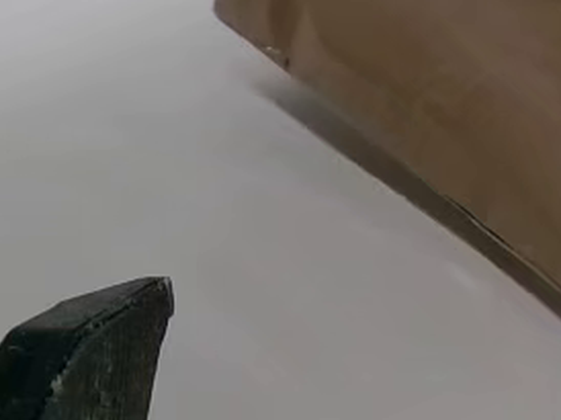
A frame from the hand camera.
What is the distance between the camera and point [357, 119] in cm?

29.0 centimetres from the camera.

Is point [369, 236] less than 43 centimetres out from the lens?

yep

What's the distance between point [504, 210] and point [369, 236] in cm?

5.4 centimetres

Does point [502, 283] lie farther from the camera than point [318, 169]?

nope

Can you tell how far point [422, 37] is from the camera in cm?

Somewhere near 26.8 centimetres.

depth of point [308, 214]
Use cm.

29.7 centimetres, roughly.

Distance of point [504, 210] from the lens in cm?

It's roughly 25.3 centimetres from the lens.

